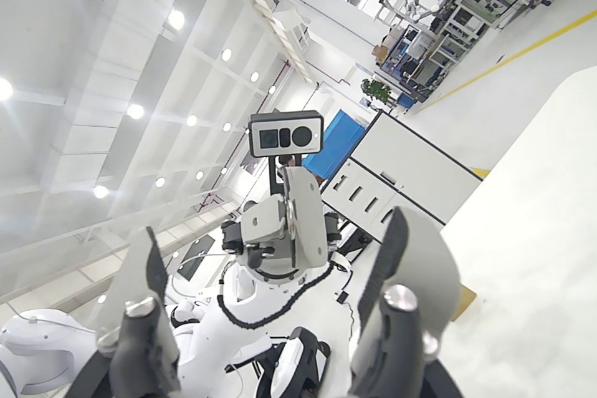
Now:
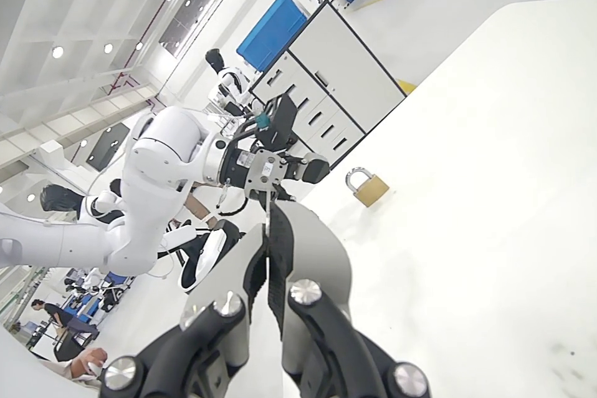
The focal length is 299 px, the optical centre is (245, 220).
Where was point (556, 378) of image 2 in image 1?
out of view
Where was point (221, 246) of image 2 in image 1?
[298, 358]
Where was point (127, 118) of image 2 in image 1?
[213, 231]
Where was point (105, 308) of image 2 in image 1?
out of view
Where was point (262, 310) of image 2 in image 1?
out of view
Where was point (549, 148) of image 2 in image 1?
out of view
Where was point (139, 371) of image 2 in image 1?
on the gripper
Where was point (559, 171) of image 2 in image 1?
out of view
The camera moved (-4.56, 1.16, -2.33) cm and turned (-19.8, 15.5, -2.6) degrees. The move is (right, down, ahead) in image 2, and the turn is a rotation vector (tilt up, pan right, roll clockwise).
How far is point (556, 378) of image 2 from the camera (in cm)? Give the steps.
Same point in image 1: out of view, so can't triangulate
Depth ≈ 17.1 cm
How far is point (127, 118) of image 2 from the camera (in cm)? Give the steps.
Same point in image 1: (213, 231)
Lens distortion: small
Corrected for the turn = (213, 231) rotated by (19.8, -15.5, 2.6) degrees = (124, 117)
Parallax in x = 124 − 127 = -3 px, too small to triangulate
Depth ≈ 709.6 cm
